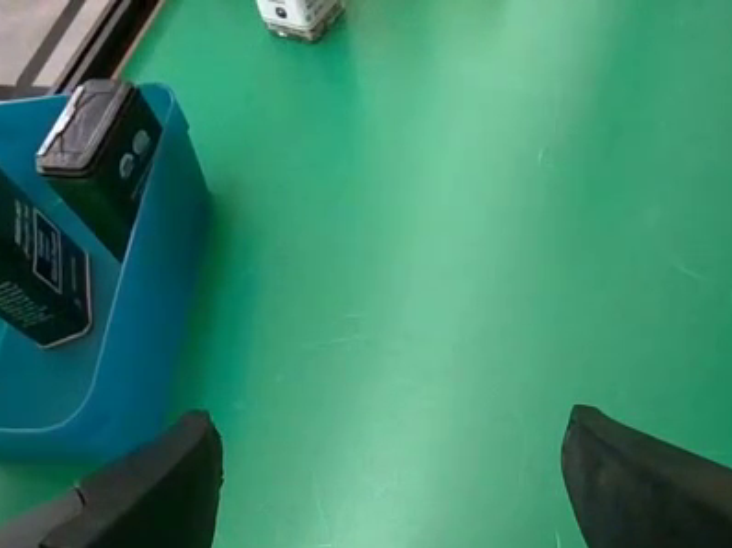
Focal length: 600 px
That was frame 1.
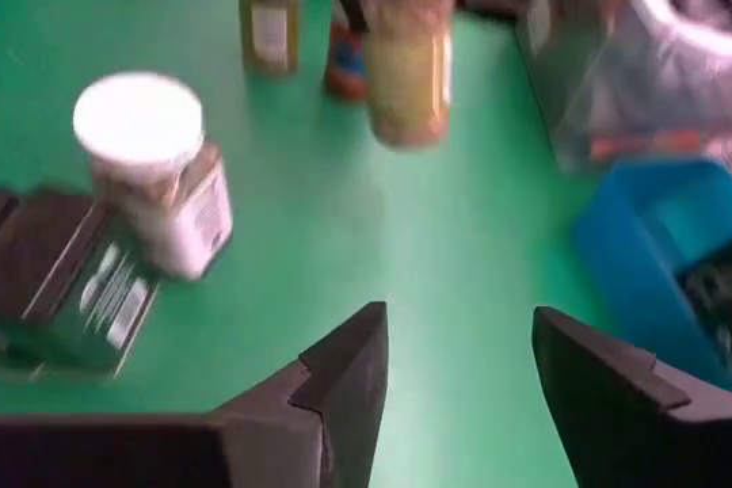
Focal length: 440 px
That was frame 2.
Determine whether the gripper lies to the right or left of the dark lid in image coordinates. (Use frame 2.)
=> right
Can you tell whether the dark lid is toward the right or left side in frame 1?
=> left
